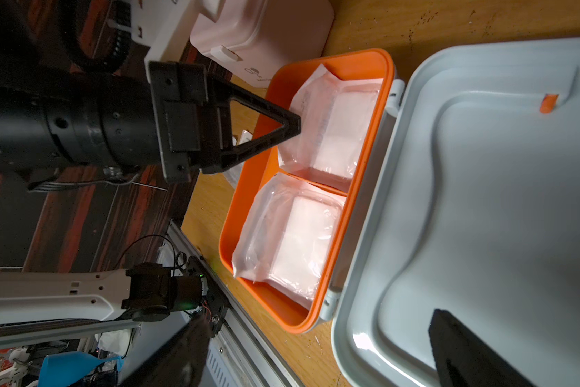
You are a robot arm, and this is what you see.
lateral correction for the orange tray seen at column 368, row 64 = Right 1.6 inches
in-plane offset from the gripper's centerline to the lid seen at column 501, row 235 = Right 4.3 inches; up 0.2 inches
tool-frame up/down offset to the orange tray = Up 3.6 inches
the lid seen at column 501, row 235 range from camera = 5.4 inches
